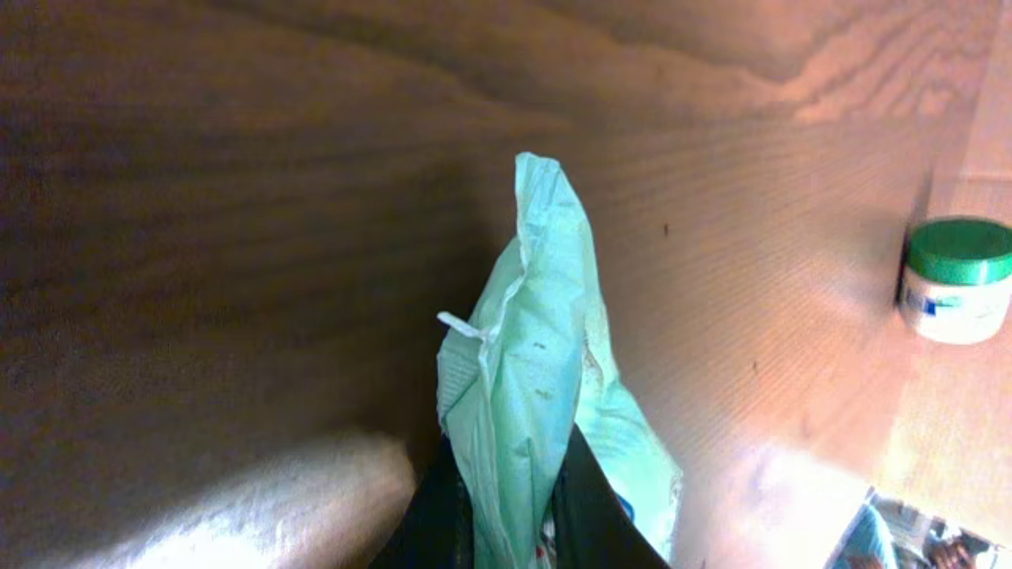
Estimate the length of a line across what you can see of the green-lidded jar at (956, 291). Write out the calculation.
Physical size ≈ 10.4 cm
Edges: (951, 342), (965, 217)
Apparent size = sqrt((965 - 951)^2 + (342 - 217)^2) = 126 px
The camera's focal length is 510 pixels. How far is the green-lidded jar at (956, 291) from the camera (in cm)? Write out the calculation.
Distance from the camera = focal length * physical size / apparent size = 510 * 10.4 / 126 = 42.1 cm
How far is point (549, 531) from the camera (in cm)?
6.3
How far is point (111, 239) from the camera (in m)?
0.066
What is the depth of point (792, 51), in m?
0.196
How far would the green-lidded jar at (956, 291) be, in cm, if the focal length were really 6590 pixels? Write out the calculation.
Distance from the camera = focal length * physical size / apparent size = 6590 * 10.4 / 126 = 543.9 cm
